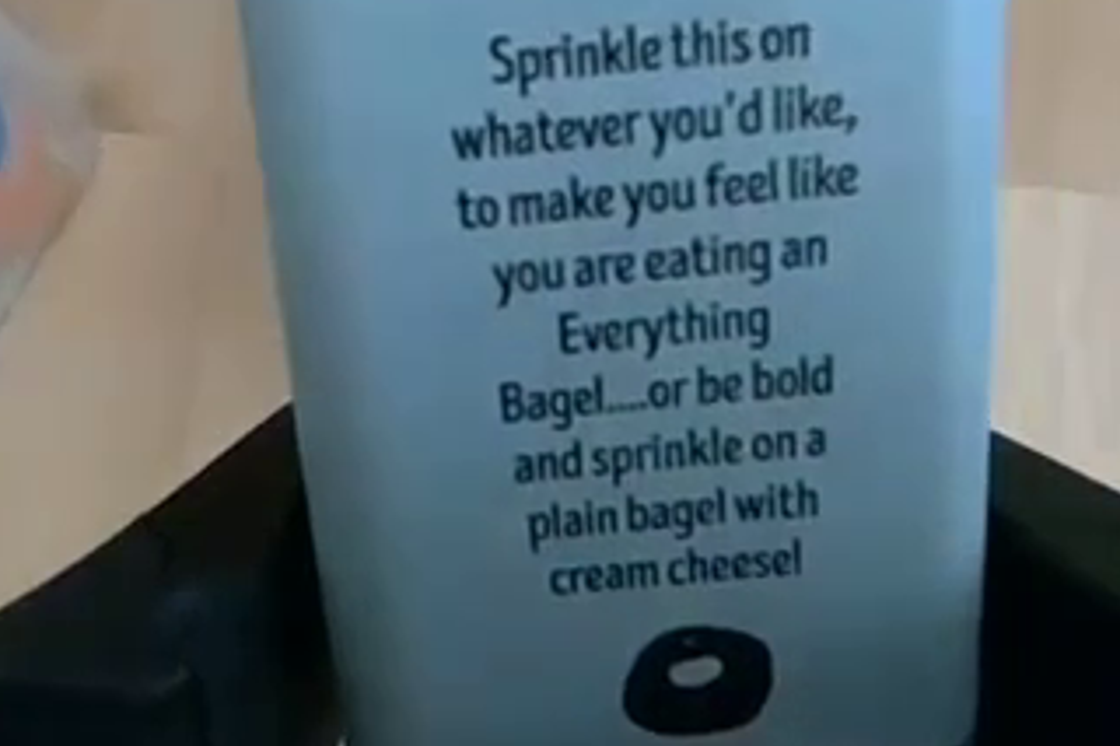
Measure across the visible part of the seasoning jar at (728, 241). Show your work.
Actual size ~ 4.1 cm
Edge pixels: (274, 241), (992, 241)
Apparent size = 992 - 274 = 718 px
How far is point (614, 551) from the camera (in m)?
0.068
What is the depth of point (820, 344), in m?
0.065
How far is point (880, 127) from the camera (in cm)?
6.1
